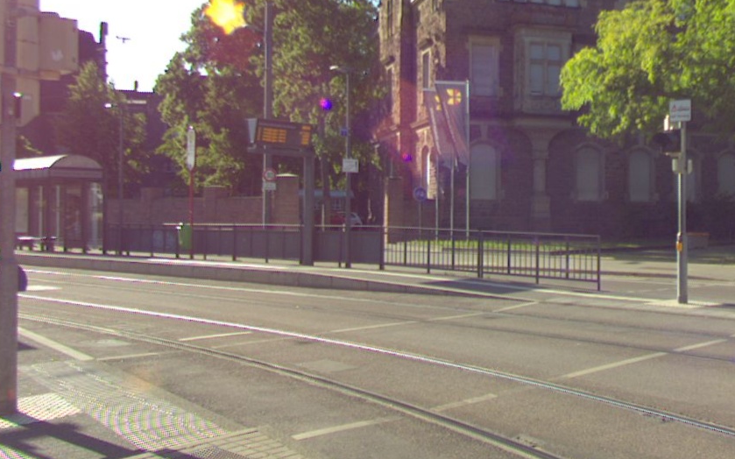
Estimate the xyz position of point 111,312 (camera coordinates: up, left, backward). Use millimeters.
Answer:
(-1171, 3700, -13531)

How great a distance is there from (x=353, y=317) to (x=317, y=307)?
4.18 feet

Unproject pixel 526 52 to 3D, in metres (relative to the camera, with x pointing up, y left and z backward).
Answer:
(8.17, -7.54, -40.63)

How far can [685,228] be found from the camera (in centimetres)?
3997

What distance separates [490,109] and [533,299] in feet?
92.7

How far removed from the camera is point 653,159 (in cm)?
4396

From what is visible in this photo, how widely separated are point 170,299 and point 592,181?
1233 inches

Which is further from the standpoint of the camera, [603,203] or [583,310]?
[603,203]

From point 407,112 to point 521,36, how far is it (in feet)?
28.2

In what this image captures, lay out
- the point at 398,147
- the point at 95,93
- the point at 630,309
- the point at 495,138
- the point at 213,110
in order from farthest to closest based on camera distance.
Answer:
the point at 213,110 > the point at 95,93 > the point at 398,147 > the point at 495,138 > the point at 630,309

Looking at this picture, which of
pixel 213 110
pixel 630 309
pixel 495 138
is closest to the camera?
pixel 630 309

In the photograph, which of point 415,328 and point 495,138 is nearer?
point 415,328

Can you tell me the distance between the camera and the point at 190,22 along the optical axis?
2444 inches

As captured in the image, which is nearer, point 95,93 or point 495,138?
point 495,138

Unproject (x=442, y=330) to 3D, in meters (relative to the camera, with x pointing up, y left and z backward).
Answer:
(-1.19, -0.93, -10.63)

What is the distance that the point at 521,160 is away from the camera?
4171 centimetres

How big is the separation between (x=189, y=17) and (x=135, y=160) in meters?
12.3

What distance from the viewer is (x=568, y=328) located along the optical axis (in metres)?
10.7

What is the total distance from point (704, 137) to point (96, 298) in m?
37.0

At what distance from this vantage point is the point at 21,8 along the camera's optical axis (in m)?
6.63

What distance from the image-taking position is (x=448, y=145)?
3401 cm

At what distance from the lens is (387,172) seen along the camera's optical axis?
164 feet

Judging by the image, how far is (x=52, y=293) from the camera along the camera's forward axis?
17.0 metres
